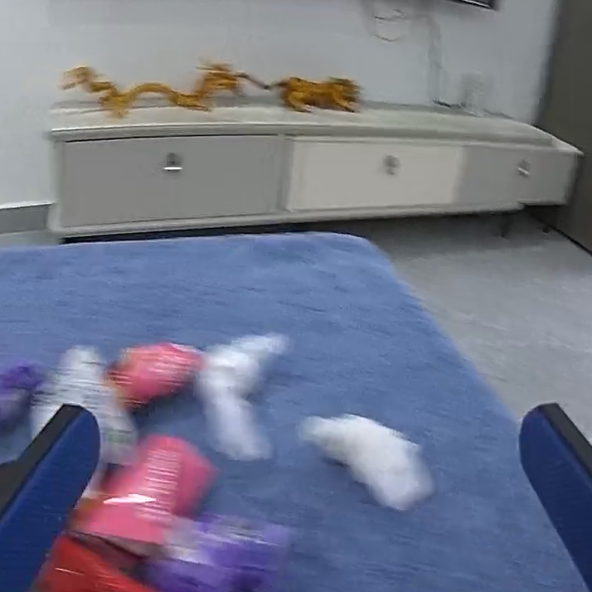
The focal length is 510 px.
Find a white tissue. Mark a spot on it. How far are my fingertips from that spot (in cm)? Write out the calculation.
Where the fingertips would meet: at (309, 391), depth ≈ 13.1 cm
White tissue: at (380, 458), depth ≈ 27.1 cm
Forward = object depth − fingertip depth = 27.1 − 13.1 = 14.0 cm
Right of the fingertips ≈ 4.0 cm
Down from the fingertips ≈ 7.8 cm
Total distance = √(forward² + right² + down²) = √(14.0² + 4.0² + 7.8²) = 16.5 cm
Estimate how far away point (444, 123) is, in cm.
159.0
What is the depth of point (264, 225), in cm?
157.1
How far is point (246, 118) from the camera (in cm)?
131.6
